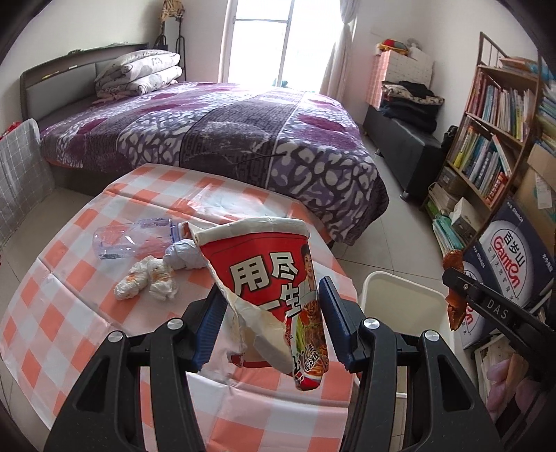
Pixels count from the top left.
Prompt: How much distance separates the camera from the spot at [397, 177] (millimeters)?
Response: 1196 millimeters

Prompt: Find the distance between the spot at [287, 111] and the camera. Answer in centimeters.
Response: 78.8 centimeters

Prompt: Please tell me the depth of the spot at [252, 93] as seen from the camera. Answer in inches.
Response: 44.1 inches

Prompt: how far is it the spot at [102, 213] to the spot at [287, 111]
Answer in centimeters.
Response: 75.9 centimeters

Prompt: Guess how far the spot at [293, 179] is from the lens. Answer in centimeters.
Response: 52.4 centimeters

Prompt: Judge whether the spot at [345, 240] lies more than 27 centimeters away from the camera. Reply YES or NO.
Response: YES

